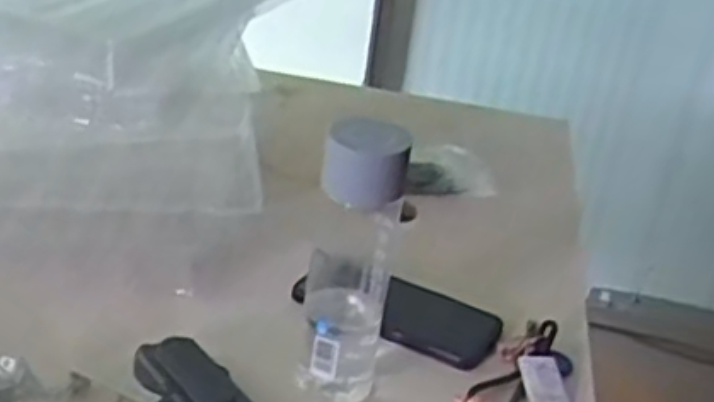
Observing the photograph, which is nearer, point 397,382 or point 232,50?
point 397,382

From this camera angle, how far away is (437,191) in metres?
1.058

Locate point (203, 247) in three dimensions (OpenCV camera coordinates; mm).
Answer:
(-128, 39, 805)

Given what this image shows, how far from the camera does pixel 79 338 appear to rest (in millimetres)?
746

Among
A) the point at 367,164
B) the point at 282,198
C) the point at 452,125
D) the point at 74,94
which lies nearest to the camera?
the point at 367,164

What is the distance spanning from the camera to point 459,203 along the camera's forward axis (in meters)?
1.038

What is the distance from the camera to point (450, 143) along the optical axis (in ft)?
3.678

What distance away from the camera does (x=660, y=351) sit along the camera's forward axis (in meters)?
2.399

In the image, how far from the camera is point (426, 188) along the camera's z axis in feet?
3.480

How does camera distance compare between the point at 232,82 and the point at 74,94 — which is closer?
the point at 74,94

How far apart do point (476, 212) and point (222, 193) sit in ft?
0.916

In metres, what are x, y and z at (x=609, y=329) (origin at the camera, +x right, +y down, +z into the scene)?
(0.636, 0.325, 2.443)

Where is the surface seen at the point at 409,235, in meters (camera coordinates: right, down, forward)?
(0.055, 0.036, 1.001)

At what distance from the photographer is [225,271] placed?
81.3 centimetres

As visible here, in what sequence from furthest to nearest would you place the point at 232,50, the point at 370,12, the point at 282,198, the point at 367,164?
1. the point at 370,12
2. the point at 282,198
3. the point at 232,50
4. the point at 367,164

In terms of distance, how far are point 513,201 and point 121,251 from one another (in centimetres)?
43.9

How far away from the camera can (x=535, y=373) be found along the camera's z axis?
752 millimetres

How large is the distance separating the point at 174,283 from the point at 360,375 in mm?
190

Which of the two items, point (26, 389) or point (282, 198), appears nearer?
point (26, 389)

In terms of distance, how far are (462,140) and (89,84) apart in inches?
21.51

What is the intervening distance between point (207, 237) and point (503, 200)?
359 millimetres

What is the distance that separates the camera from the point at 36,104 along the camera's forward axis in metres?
0.734

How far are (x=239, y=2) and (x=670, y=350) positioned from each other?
1899mm
